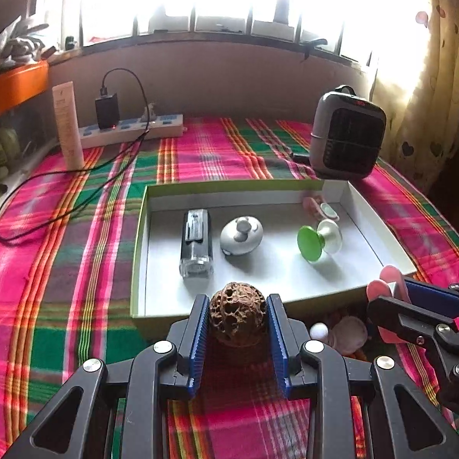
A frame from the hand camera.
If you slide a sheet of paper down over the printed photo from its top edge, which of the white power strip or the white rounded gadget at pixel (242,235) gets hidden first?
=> the white power strip
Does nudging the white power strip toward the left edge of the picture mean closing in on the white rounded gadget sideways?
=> no
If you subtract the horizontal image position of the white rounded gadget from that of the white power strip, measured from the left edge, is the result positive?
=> no
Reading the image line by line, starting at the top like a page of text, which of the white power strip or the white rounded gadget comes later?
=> the white rounded gadget
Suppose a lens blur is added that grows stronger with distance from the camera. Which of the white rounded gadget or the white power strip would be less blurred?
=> the white rounded gadget
